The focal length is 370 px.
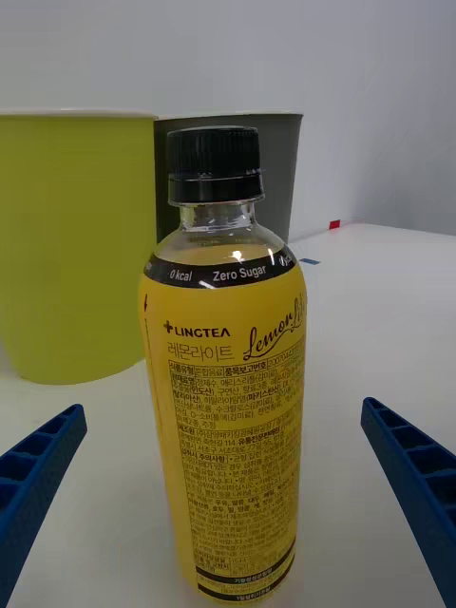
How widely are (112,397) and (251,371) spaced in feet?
0.800

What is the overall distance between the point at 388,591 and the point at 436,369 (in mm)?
222

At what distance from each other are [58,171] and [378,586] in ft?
1.030

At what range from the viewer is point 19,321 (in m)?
0.321

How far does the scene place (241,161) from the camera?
0.114 metres

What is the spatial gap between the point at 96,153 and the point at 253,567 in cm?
27.8

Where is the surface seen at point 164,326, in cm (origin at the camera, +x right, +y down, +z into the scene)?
(-2.0, 0.7, 12.1)

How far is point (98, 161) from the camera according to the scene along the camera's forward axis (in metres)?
0.280

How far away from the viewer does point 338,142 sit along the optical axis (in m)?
0.759

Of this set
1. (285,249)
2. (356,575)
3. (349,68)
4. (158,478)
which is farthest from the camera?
(349,68)

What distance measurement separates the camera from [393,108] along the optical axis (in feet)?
2.726

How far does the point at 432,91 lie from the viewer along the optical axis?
899 mm

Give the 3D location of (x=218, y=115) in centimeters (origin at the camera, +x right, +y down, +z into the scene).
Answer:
(-0.8, -19.2, 37.5)

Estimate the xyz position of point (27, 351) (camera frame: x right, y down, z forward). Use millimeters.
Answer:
(-182, 42, 338)

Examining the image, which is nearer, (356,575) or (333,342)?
(356,575)

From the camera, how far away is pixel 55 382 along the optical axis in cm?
35.1

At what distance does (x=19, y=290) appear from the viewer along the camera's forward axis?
303 millimetres

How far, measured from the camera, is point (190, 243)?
0.121m

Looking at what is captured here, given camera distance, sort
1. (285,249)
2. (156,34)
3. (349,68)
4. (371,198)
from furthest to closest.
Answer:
(371,198)
(349,68)
(156,34)
(285,249)

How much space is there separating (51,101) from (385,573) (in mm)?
506

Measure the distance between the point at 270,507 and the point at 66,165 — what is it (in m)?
0.254

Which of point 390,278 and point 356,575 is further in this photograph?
point 390,278

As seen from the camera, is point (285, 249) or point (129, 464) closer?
point (285, 249)
